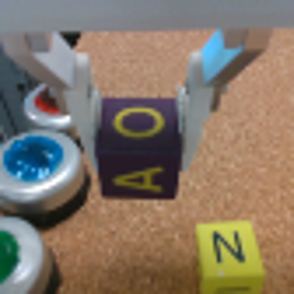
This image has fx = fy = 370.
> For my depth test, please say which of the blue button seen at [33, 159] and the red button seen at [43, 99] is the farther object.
the red button
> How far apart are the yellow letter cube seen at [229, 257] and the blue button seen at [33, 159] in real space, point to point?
14.8 centimetres
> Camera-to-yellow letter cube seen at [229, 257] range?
21.2 centimetres
